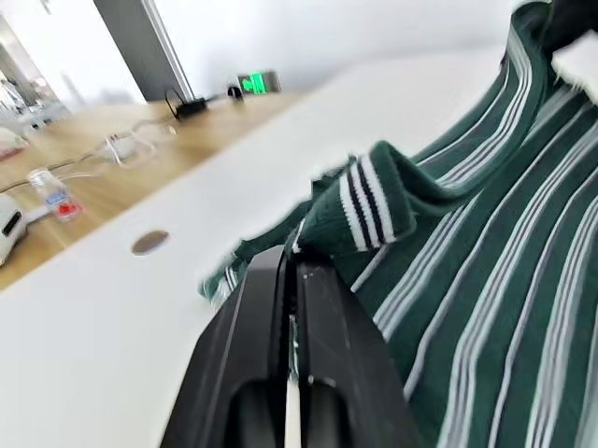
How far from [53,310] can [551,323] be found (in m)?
0.431

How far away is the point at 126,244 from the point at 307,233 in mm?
371

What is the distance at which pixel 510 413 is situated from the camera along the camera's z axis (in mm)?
141

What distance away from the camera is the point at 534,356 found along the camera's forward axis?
0.527 ft

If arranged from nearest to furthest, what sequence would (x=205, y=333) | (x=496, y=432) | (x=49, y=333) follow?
(x=205, y=333) → (x=496, y=432) → (x=49, y=333)

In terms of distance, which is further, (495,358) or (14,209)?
(14,209)

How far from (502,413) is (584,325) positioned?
3.32 inches

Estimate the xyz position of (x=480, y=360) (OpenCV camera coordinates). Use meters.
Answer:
(0.100, 0.067, 0.158)

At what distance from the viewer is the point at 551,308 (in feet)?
0.588

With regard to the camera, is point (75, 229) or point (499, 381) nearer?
point (499, 381)

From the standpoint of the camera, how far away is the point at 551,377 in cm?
15.3

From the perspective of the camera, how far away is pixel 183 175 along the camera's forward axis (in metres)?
0.510

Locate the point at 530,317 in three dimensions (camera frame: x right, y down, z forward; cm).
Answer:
(14.2, 4.8, 17.6)

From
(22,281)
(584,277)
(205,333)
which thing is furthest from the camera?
(22,281)

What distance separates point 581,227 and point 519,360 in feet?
0.418

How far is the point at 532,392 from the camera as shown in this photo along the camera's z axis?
148 millimetres

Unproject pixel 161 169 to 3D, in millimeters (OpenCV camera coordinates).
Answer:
(-276, -139, 556)

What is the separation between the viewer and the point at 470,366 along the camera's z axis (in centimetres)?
15.6

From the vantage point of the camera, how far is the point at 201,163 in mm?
532

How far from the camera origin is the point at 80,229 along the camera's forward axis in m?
0.432

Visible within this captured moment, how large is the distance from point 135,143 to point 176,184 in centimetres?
33.6

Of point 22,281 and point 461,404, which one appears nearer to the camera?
point 461,404
